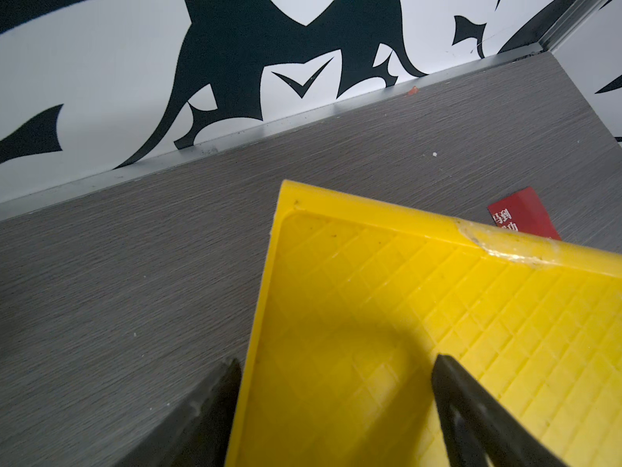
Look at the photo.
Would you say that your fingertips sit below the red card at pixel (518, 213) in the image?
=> Yes.
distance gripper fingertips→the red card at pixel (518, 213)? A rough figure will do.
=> The gap is 43 cm.
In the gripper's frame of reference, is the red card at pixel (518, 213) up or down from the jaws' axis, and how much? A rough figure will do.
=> Go 8 cm down.
